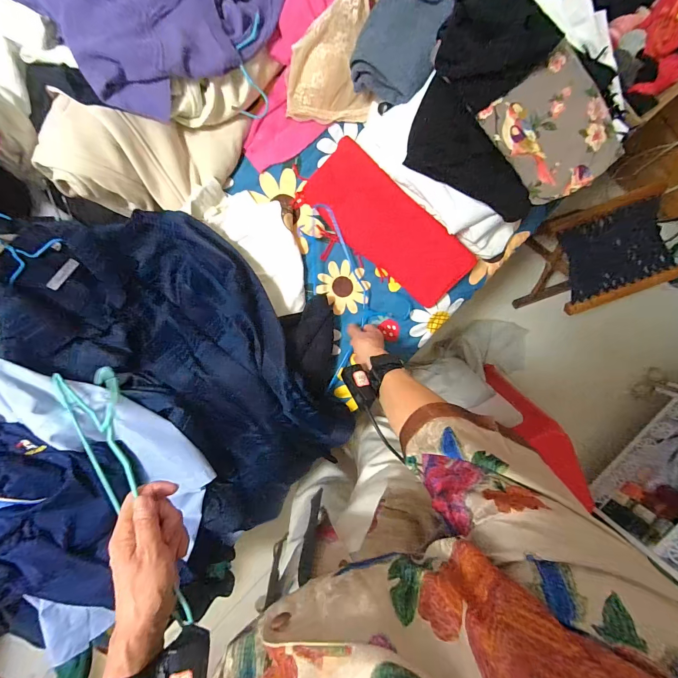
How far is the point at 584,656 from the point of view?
15.3 cm

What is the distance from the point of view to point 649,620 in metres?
0.161

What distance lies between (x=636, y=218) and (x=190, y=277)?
113.0 centimetres

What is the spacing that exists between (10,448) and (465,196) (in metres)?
0.790

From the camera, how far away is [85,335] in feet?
1.836

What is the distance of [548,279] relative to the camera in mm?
1195

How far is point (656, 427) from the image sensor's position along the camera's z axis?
1.198 meters

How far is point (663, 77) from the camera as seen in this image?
57.7 centimetres

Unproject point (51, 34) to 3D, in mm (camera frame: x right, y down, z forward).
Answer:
(-408, -431, 475)

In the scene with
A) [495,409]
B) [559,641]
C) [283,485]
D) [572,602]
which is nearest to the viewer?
[559,641]

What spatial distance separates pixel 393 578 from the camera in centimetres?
24.1

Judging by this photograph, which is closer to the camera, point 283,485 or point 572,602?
point 572,602

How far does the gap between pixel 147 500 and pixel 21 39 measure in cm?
64.7

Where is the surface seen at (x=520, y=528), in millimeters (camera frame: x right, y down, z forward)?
(125, 130, 231)

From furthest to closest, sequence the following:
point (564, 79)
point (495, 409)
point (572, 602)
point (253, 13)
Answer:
1. point (495, 409)
2. point (253, 13)
3. point (564, 79)
4. point (572, 602)

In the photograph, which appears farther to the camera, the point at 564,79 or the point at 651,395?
the point at 651,395

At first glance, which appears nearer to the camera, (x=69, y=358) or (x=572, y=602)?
(x=572, y=602)

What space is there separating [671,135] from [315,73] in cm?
103.6

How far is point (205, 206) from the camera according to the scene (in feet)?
2.038

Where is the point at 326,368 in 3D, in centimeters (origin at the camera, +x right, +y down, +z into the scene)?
(-2.5, 5.8, 65.8)

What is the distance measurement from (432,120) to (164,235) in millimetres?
494

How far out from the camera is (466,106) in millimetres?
468

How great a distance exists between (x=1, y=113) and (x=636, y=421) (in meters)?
1.880
